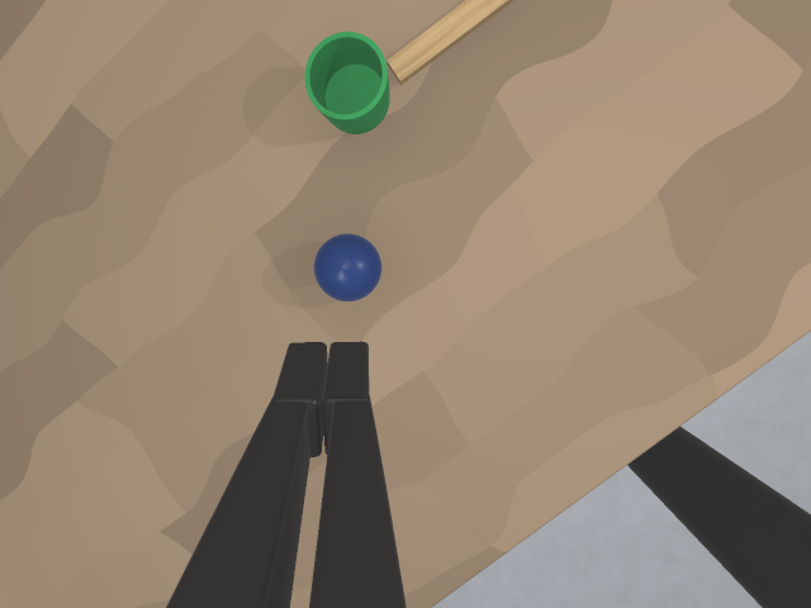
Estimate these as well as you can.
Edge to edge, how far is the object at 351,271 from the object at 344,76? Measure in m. Approx. 0.064 m
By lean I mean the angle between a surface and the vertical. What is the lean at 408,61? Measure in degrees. Approx. 90°
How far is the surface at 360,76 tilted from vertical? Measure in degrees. Approx. 90°
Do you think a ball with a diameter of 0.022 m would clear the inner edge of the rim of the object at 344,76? Yes
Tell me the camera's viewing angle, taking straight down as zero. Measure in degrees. Approx. 7°
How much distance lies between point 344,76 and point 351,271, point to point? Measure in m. Approx. 0.127 m
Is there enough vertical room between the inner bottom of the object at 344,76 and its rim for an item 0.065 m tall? No
